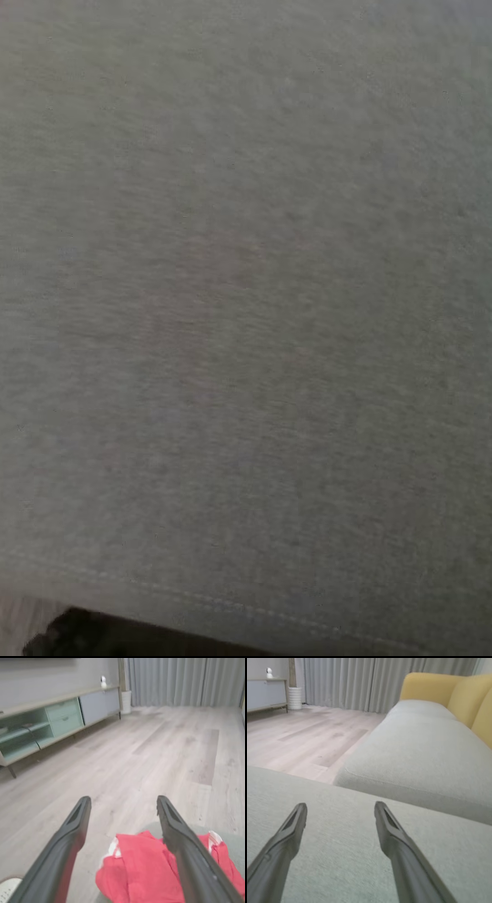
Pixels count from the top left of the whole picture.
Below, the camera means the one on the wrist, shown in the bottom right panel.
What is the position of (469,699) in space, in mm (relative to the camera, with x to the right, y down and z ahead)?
(760, -624, 1467)

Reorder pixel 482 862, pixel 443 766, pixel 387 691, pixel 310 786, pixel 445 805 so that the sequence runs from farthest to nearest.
pixel 387 691 > pixel 443 766 > pixel 445 805 > pixel 310 786 > pixel 482 862

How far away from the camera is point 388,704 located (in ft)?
10.882

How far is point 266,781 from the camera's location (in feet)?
1.019

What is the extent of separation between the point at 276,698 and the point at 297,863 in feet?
9.309

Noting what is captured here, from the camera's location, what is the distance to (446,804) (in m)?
0.438

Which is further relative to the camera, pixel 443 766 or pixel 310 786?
pixel 443 766

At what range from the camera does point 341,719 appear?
8.459 ft

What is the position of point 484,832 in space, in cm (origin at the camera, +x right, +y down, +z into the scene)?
(17.7, 8.2, 28.5)

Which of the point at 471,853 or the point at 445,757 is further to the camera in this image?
the point at 445,757

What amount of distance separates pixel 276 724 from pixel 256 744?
0.770 m

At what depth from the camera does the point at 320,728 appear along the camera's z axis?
2.036 m

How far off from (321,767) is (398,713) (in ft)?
2.245

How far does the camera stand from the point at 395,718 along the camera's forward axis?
109.1 centimetres

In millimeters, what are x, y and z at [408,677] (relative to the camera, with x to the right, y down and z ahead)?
(495, -1343, 2399)

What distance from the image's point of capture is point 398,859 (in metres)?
0.073

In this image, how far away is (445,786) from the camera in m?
0.455

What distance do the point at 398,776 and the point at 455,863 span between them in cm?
28.3

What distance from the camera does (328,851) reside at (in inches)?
7.37

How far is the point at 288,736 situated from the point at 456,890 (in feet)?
6.145

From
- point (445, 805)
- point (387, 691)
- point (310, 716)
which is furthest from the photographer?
point (387, 691)

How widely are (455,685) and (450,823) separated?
7.996 feet

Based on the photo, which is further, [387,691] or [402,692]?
[387,691]
